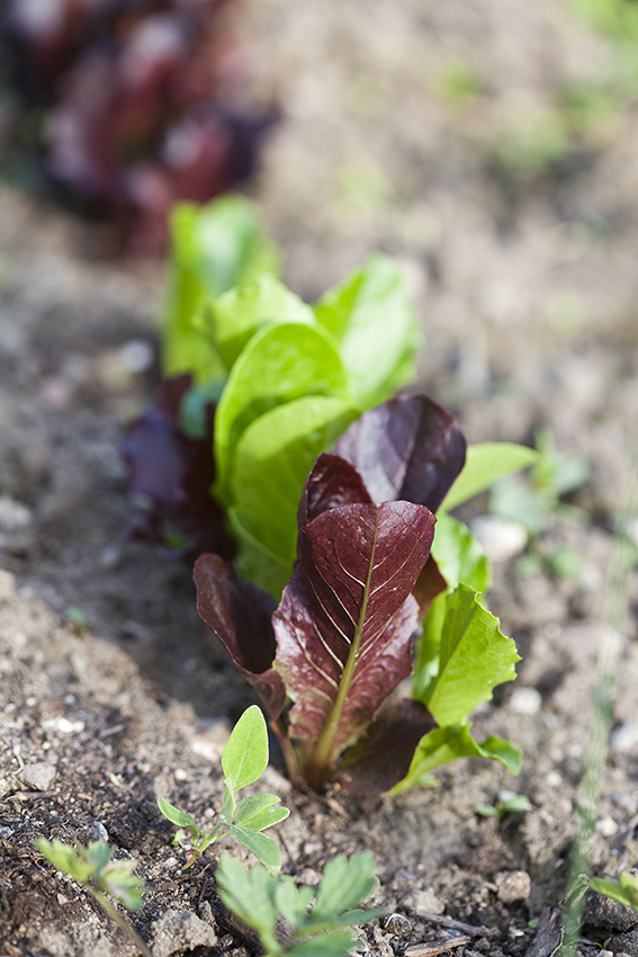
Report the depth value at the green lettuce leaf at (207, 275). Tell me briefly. Estimated at 0.468m.
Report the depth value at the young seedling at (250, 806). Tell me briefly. Estimated at 0.308m.
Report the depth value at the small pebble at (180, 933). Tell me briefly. Estimated at 0.304m.
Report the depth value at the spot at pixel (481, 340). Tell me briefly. Estimated at 0.545m.
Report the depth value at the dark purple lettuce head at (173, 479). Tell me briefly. Estimated at 0.393m.
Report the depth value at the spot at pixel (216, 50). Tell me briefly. Estimated at 0.615m.
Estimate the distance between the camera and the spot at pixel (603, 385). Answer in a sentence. That's 0.521m.
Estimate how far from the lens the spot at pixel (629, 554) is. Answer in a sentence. The spot at pixel (629, 554) sits about 0.445m away.
